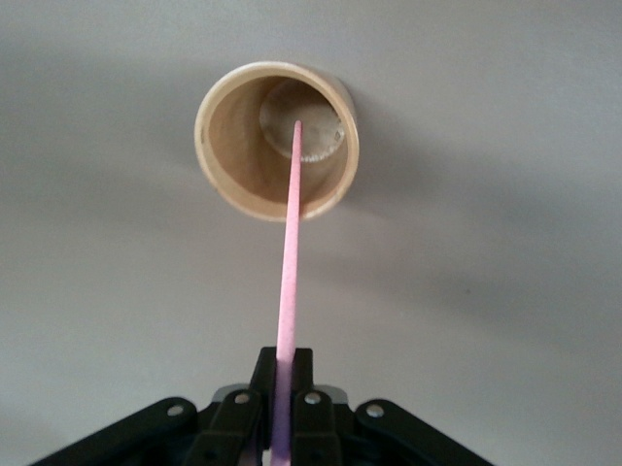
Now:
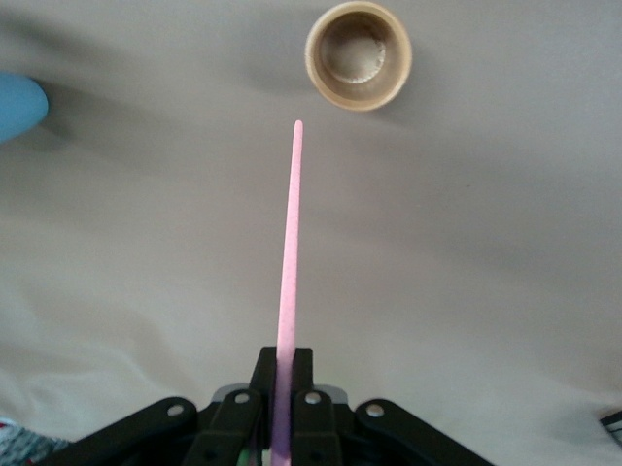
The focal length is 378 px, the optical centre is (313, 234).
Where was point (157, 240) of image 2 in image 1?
[72, 341]
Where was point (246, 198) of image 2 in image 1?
[177, 297]
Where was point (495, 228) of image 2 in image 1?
[504, 346]
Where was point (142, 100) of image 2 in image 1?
[41, 176]
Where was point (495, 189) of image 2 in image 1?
[503, 298]
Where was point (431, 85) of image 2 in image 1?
[412, 165]
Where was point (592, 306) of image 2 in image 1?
out of view
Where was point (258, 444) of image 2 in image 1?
on the gripper
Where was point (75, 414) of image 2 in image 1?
out of view
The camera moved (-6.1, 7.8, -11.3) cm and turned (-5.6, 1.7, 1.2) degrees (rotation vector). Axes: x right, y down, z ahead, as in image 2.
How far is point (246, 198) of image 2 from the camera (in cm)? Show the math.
Match in image 1: (177, 297)
Lens distortion: small
Corrected for the turn = (177, 297) rotated by (5.6, -1.7, -1.2) degrees = (167, 263)
Shift in x = 167 - 246 = -79 px
Pixels from centre = 167 - 313 = -146 px
Depth = (focal length · move right - pixels from centre · move ahead) / shift = (378 · (-6.1) - (-146) · (-11.3)) / (-79) = (-2305.8 - 1649.8) / (-79) = -3955.6 / (-79) = 50.1 cm
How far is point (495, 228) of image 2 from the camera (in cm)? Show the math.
Match in image 1: (504, 346)
Lens distortion: small
Corrected for the turn = (504, 346) rotated by (5.6, -1.7, -1.2) degrees = (488, 302)
Shift in y = 302 - 228 = 74 px
Pixels from centre = 302 - 234 = 68 px
Depth = (focal length · move down - pixels from centre · move ahead) / shift = (378 · 7.8 - 68 · (-11.3)) / 74 = (2948.4 - (-768.4)) / 74 = 3716.8 / 74 = 50.2 cm
